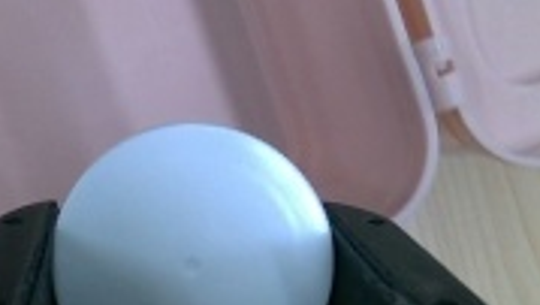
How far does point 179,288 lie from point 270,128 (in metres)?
0.22

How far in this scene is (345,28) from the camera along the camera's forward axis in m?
0.23

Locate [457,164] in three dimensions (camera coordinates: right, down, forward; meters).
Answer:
(0.083, 0.007, 0.327)

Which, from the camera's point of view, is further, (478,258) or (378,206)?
(478,258)

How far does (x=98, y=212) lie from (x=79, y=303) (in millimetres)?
13

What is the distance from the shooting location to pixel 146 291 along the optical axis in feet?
0.28

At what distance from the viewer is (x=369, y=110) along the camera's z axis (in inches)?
8.75

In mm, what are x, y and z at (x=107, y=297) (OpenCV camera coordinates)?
(-22, 20, 87)

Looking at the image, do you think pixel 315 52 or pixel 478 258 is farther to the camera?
pixel 478 258

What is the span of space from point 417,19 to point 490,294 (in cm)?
18.4

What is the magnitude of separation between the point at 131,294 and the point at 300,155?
0.22 m

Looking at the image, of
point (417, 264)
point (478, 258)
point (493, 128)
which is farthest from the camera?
point (478, 258)

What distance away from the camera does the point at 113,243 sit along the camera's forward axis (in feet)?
0.28

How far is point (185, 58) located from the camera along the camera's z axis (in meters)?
0.30

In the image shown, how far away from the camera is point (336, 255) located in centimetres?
9.5

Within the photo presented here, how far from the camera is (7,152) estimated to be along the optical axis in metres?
0.28

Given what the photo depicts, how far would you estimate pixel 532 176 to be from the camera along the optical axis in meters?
0.34

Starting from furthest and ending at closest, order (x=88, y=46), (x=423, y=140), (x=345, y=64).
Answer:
(x=88, y=46) > (x=345, y=64) > (x=423, y=140)

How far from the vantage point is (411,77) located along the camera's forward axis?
185 millimetres

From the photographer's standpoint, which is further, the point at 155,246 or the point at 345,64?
the point at 345,64

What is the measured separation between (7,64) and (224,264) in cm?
22.7

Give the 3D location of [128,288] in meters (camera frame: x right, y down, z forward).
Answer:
(-0.019, 0.018, 0.086)

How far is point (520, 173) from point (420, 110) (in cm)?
16.8
